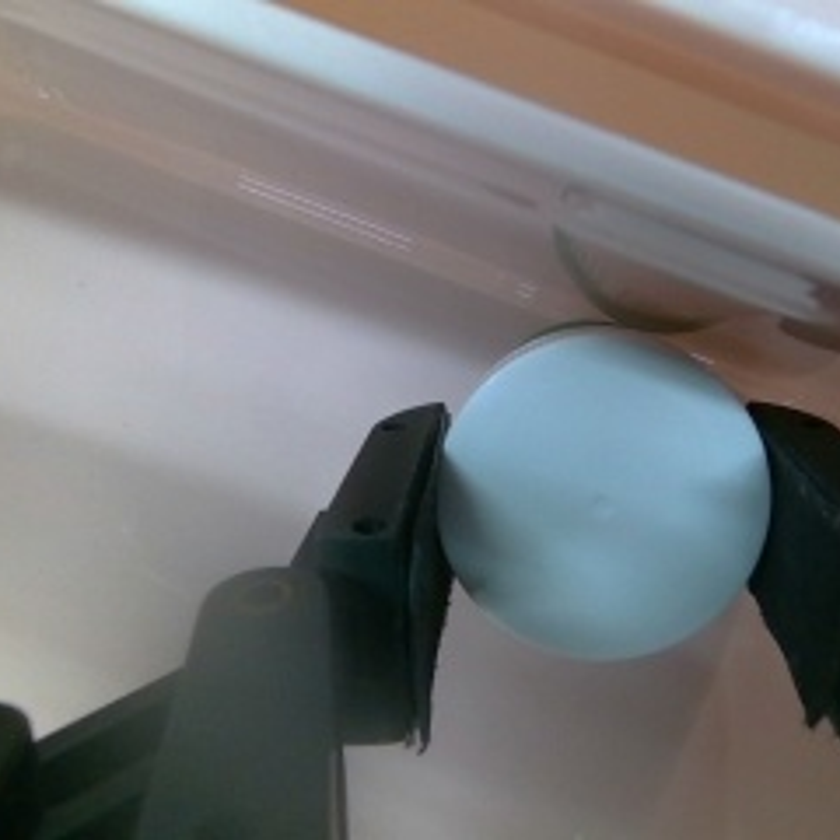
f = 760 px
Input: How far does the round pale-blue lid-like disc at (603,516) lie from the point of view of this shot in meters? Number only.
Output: 0.089
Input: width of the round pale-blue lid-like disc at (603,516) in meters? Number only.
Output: 0.039
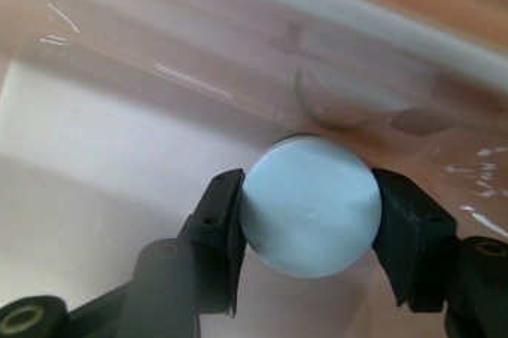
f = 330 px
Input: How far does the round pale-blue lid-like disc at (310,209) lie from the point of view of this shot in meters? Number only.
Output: 0.089
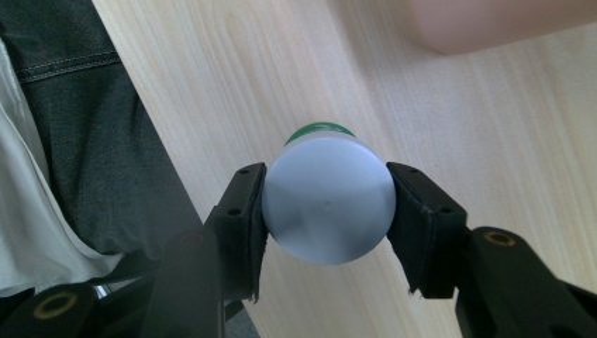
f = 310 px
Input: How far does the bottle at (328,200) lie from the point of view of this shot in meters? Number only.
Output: 0.088
